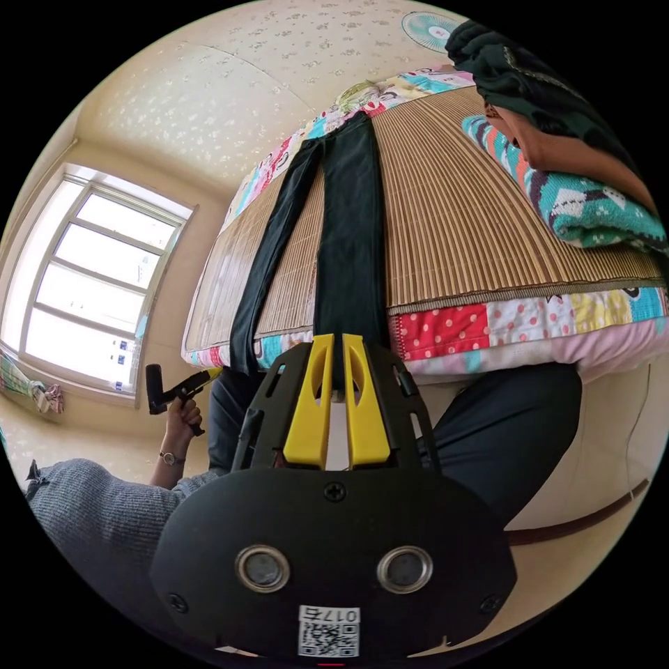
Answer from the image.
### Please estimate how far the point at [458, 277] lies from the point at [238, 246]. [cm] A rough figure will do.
75 cm or so.

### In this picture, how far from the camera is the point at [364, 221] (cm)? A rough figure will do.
The camera is 25 cm from the point at [364, 221].

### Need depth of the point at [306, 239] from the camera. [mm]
About 358 mm.

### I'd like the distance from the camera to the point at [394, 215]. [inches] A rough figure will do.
Maybe 9 in.

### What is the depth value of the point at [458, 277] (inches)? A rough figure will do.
Roughly 6 in from the viewpoint.

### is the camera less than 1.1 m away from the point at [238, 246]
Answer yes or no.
Yes.

